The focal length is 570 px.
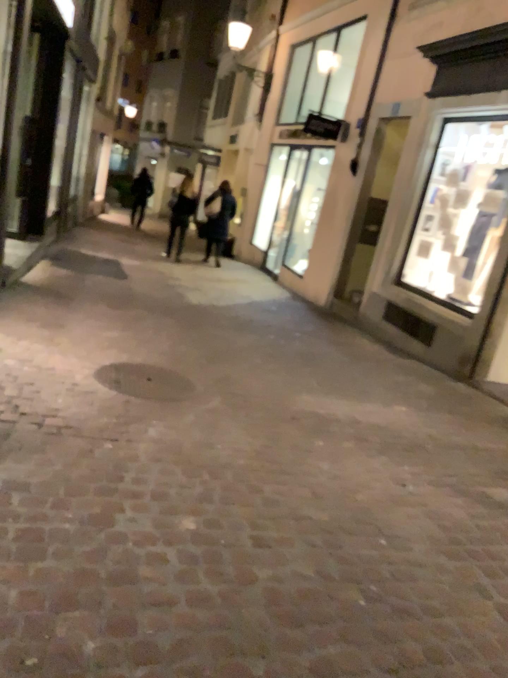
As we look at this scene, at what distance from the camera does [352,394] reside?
4316mm

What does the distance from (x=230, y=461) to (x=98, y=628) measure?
125cm

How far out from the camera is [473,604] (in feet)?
6.79

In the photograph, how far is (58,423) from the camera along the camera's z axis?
109 inches

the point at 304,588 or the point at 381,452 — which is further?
the point at 381,452

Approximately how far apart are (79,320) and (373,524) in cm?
306

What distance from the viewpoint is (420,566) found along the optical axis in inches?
87.1

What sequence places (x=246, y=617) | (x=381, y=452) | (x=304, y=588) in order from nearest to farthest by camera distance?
(x=246, y=617), (x=304, y=588), (x=381, y=452)

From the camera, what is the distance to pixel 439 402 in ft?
14.8

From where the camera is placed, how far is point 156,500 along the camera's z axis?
2279 millimetres

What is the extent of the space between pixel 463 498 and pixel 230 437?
1.25 m

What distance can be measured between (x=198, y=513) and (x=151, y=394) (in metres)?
1.29

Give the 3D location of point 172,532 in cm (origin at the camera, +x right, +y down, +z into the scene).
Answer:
(-30, 74, 210)

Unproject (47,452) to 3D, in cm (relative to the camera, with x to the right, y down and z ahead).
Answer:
(-89, 52, 246)

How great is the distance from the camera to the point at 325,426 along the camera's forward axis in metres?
3.56

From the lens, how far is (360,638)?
177 centimetres

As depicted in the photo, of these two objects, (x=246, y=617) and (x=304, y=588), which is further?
(x=304, y=588)

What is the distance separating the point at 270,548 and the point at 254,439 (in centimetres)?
101

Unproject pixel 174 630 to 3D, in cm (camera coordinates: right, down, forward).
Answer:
(-23, 86, 164)

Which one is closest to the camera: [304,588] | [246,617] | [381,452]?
[246,617]

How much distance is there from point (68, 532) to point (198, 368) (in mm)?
2248

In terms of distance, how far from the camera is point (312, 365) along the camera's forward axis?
4914mm
